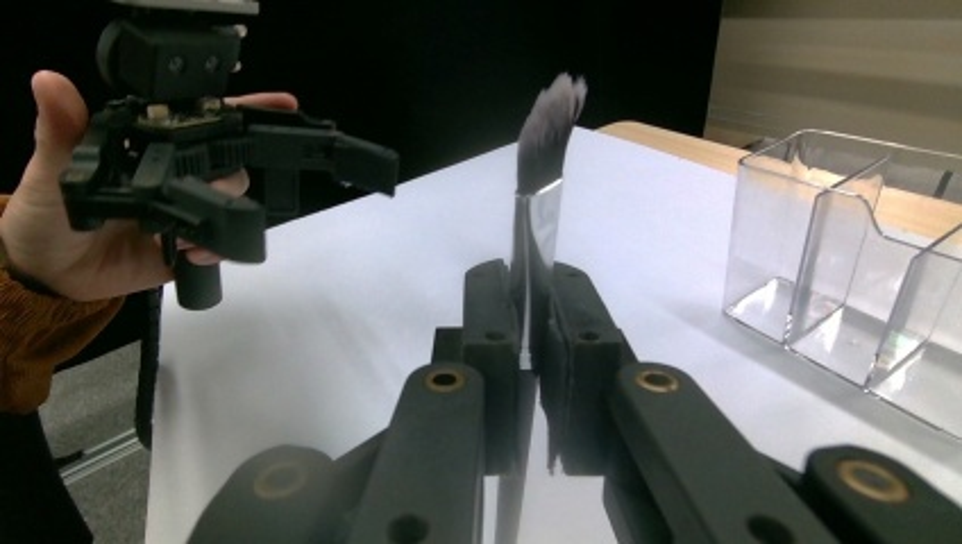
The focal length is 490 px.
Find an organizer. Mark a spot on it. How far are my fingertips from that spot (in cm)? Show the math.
Where the fingertips would meet: at (519, 299), depth ≈ 11.2 cm
Organizer: at (842, 284), depth ≈ 22.8 cm
Ahead = object depth - fingertip depth = 22.8 - 11.2 = 11.6 cm
Right of the fingertips ≈ 16.0 cm
Down from the fingertips ≈ 0.0 cm
Total distance = √(ahead² + right² + down²) = √(11.6² + 16.0² + 0.0²) = 19.8 cm
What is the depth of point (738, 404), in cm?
24.8
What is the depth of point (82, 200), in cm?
17.4
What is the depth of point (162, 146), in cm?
21.0
